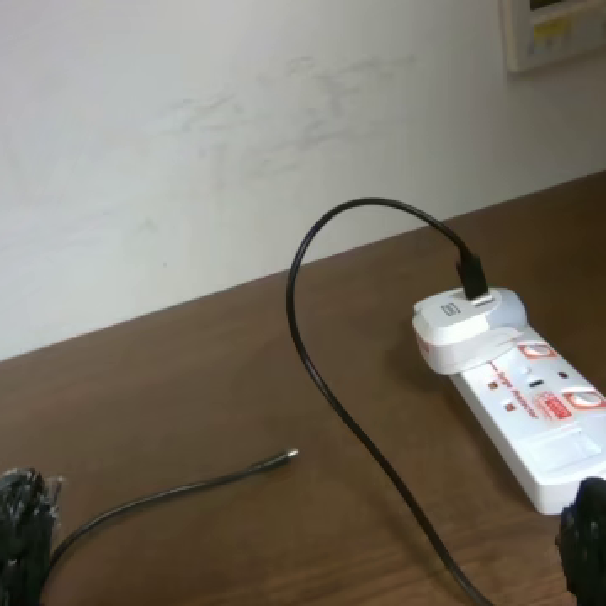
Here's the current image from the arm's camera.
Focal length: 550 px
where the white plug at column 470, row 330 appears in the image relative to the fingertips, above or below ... Above.
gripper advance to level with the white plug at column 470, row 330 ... 0.235 metres.
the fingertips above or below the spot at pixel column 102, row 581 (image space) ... Above.
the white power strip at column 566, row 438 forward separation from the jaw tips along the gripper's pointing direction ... 0.160 metres.
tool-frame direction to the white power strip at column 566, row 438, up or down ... Down.
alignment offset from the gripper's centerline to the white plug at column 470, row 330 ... 0.097 metres right; 0.089 metres down.
